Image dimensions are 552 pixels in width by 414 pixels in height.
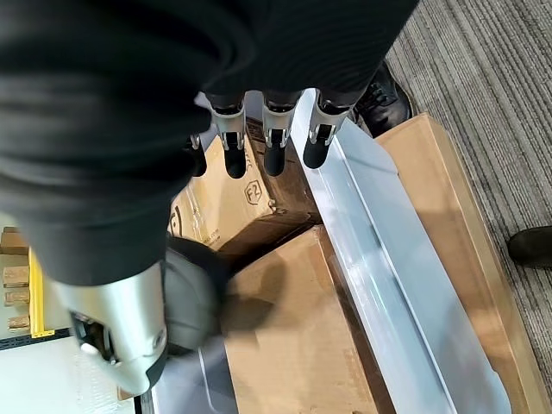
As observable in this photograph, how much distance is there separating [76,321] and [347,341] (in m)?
0.222

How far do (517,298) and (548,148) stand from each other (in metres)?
0.279

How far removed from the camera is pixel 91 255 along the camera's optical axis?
67 millimetres

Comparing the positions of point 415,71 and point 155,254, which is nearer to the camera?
point 155,254

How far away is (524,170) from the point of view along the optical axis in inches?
19.87

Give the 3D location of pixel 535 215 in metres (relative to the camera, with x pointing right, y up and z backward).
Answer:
(0.497, 0.013, -0.492)

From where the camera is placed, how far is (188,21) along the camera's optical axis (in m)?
0.048

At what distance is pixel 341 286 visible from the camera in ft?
0.829

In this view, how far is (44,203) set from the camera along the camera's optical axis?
54 millimetres

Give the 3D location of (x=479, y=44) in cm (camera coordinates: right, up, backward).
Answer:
(45.2, 37.0, -55.9)

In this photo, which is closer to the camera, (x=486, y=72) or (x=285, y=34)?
(x=285, y=34)

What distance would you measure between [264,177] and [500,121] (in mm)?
559

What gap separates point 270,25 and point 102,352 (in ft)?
0.395

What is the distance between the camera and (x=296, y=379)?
0.941 feet

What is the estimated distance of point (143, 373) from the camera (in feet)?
0.392

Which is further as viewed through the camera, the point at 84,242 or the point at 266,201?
the point at 266,201

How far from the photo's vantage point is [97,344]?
0.331 feet
